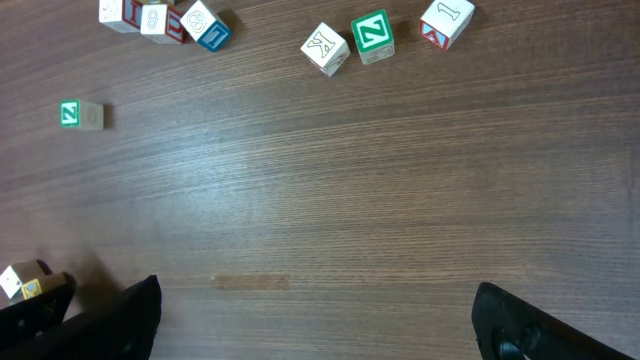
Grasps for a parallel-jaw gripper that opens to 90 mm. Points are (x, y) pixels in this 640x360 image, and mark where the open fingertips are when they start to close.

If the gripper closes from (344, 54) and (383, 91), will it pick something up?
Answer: No

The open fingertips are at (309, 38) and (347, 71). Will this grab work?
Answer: Yes

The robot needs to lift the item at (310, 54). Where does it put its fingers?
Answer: [[300, 32], [355, 80]]

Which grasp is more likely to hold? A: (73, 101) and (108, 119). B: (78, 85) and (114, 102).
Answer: A

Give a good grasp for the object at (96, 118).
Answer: [[84, 148], [87, 85]]

